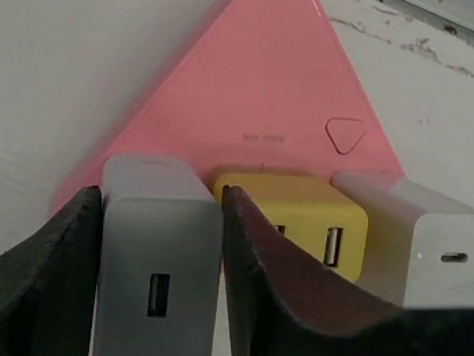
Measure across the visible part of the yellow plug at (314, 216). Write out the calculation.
Actual span: about 4.7 cm
Edge pixels: (244, 173), (365, 247)
Span in pixels = sqrt((365 - 244)^2 + (247 - 173)^2) = 142 px
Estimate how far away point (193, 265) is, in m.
0.132
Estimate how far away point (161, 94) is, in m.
0.199
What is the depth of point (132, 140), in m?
0.198
